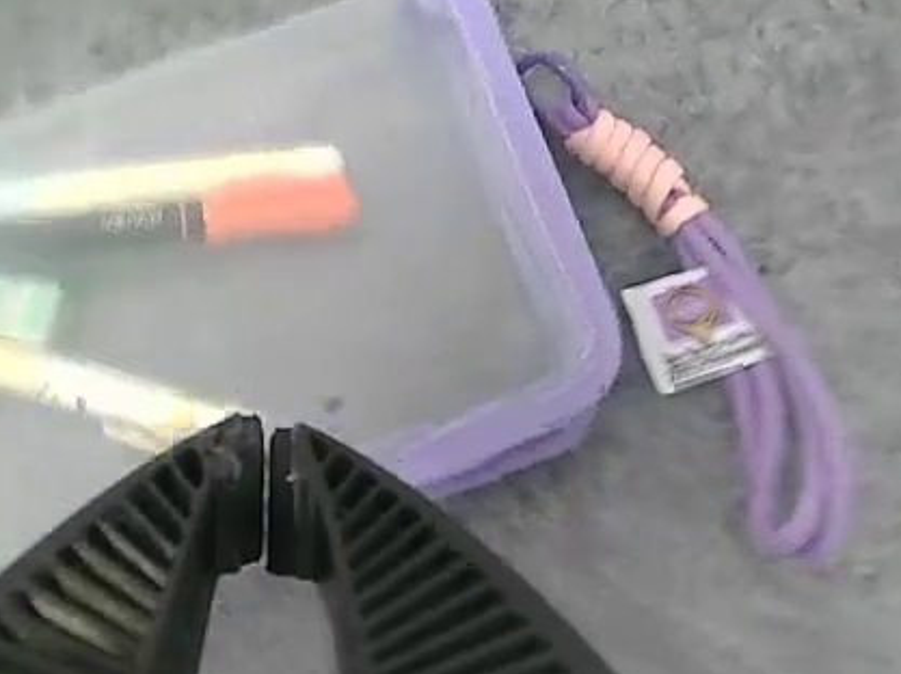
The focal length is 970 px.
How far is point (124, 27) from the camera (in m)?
0.301
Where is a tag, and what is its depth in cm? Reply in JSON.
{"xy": [696, 338], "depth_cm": 26.6}
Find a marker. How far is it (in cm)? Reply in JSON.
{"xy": [273, 204], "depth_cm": 27.9}
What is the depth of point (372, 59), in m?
0.301
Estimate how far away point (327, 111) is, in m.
0.292
